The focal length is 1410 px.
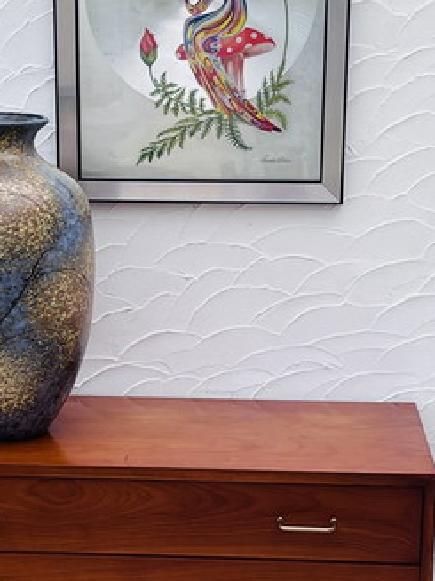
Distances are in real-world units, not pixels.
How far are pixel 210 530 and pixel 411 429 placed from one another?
41 centimetres

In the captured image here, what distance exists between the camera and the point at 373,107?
2467mm

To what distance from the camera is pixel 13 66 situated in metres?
2.47

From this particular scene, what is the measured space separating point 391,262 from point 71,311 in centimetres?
61

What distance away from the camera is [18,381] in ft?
7.30

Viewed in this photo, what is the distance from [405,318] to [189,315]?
0.39 metres

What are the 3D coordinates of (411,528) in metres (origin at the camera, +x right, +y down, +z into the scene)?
(0.30, 0.37, 2.17)

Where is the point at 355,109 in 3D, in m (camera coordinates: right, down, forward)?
(0.24, -0.31, 2.47)

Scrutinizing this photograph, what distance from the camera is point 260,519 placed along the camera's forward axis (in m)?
2.19

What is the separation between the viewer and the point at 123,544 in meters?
2.20

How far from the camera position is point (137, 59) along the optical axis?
2.45 metres

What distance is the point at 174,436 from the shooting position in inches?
91.4

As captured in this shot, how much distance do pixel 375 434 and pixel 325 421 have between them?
0.10m

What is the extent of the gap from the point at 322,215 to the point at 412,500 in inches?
22.7

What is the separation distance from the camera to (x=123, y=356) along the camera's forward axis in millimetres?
2572

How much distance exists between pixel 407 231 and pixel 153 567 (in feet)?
2.46

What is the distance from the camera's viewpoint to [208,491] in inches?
85.7

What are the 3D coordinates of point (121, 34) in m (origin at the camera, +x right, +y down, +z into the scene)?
(-0.16, -0.43, 2.44)
